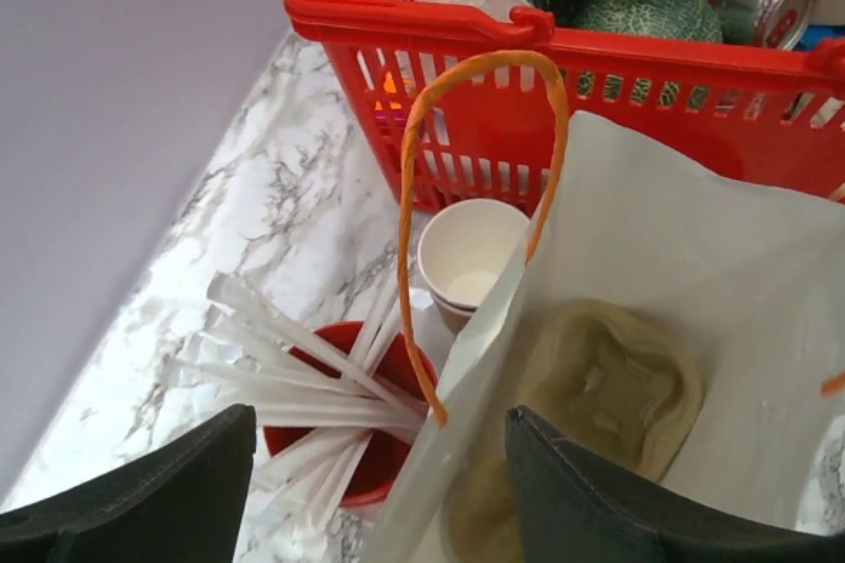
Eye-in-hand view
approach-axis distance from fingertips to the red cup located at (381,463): 12.6cm
